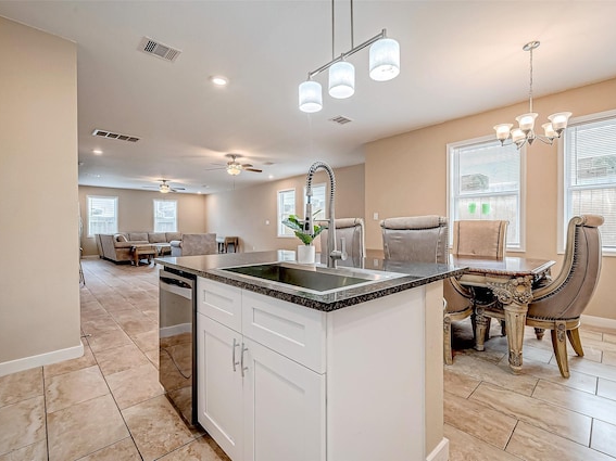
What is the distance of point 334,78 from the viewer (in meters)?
1.61

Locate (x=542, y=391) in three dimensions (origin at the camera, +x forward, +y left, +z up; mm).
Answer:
(1815, -1526, -1043)

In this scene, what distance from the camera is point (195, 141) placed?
17.2 ft

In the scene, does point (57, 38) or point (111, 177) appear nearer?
point (57, 38)

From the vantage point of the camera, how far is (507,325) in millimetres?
2084

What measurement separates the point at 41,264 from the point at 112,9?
1934 mm

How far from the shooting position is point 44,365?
7.73 feet

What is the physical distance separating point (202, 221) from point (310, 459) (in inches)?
503

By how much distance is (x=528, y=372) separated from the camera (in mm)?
2061

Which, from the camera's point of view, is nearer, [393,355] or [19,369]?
[393,355]

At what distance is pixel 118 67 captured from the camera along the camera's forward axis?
2881 mm

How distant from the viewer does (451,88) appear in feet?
10.3

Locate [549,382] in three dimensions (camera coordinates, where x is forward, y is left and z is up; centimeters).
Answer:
(192, -166, -104)

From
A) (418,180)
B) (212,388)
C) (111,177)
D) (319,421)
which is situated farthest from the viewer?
(111,177)

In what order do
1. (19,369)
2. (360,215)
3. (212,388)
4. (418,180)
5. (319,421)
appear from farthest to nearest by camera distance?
(360,215)
(418,180)
(19,369)
(212,388)
(319,421)

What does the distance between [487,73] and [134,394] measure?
3997 mm

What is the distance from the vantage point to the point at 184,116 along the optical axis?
4.09m

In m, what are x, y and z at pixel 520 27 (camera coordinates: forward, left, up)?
(2.15, -1.64, 1.56)

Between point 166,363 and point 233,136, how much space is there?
157 inches

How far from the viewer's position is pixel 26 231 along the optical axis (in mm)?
2280

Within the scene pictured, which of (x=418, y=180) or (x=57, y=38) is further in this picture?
(x=418, y=180)

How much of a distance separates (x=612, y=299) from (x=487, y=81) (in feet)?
8.69

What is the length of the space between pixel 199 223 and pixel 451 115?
11.1 m
